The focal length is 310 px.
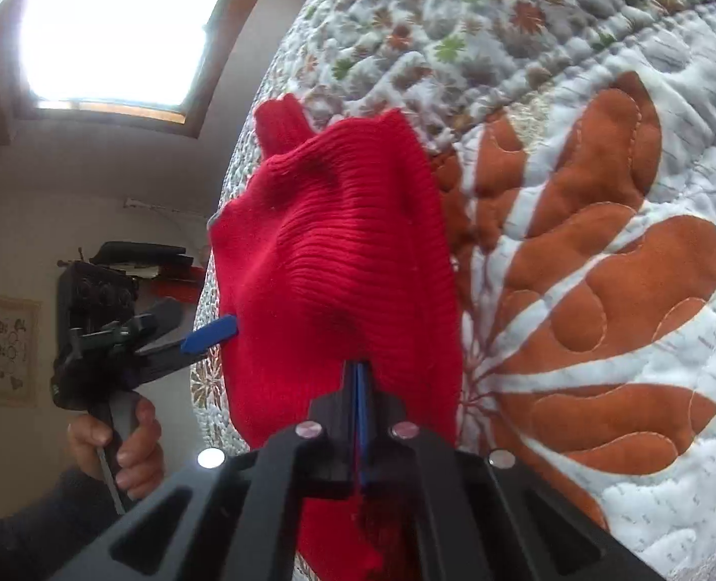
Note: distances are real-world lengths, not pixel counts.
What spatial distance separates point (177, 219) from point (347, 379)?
294.0 centimetres

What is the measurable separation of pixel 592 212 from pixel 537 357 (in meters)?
0.047

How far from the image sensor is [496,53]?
7.8 cm

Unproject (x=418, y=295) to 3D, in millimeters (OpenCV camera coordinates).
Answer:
(22, 2, 111)

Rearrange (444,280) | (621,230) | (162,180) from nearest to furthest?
(621,230) < (444,280) < (162,180)

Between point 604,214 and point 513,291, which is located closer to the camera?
point 604,214

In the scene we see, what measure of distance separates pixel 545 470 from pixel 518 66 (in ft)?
0.441

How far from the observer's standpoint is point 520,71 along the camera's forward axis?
0.247ft

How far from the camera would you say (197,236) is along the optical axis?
8.376 ft

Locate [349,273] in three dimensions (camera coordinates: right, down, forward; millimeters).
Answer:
(-3, -6, 108)

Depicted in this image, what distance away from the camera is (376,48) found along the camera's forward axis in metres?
0.113

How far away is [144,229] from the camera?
2187mm

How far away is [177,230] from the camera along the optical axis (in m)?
2.414

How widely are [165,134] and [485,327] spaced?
8.097 ft

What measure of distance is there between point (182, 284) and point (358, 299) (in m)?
2.477

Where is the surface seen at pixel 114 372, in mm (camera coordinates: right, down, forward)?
(-193, 65, 182)

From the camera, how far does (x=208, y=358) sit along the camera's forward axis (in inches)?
24.66

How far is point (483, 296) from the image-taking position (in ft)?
0.335

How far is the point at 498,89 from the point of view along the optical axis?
0.277ft

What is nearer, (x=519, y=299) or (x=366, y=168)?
(x=519, y=299)

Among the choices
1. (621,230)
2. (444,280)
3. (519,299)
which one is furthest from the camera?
(444,280)

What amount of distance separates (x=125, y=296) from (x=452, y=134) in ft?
0.925

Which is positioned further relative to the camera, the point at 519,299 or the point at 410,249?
the point at 410,249
